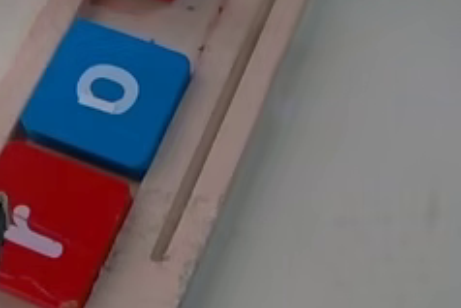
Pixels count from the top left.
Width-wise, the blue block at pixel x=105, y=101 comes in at 1.2 inches.
